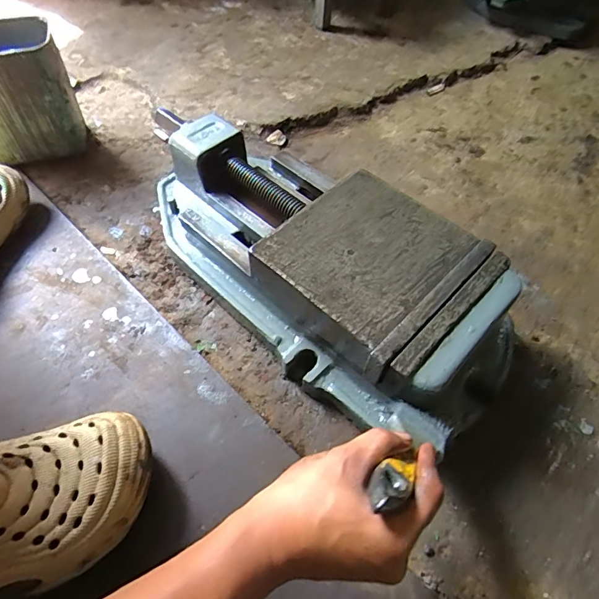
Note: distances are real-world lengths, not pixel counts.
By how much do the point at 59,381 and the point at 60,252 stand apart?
0.19m

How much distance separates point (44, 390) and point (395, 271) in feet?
1.25

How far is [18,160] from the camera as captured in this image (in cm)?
65.8

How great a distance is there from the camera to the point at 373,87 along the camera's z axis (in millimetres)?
782

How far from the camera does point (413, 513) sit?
248 millimetres

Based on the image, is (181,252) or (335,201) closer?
(335,201)

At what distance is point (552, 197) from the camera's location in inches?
25.62

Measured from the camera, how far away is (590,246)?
60.3 centimetres

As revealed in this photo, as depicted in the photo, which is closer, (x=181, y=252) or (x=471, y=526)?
(x=471, y=526)

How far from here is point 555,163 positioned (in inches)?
27.62

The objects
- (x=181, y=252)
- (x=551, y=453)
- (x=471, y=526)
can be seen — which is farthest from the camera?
(x=181, y=252)

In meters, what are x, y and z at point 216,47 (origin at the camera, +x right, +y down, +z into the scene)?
(-0.169, -0.513, 0.879)

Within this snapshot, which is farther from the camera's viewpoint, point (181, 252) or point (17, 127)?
point (17, 127)

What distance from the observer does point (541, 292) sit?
55.8 cm

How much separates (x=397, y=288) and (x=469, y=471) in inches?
7.61

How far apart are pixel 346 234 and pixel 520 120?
540 millimetres

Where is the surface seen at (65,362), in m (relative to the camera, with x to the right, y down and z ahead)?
(-0.256, 0.069, 0.470)

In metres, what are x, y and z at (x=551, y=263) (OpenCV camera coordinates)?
(0.336, -0.047, 0.580)

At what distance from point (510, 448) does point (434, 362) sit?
0.16m

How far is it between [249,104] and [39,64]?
31.5cm

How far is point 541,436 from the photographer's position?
0.45m

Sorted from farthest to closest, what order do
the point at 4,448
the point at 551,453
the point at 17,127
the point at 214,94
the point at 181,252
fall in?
the point at 214,94 > the point at 17,127 > the point at 181,252 > the point at 551,453 > the point at 4,448

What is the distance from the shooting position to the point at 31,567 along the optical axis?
32.1 cm
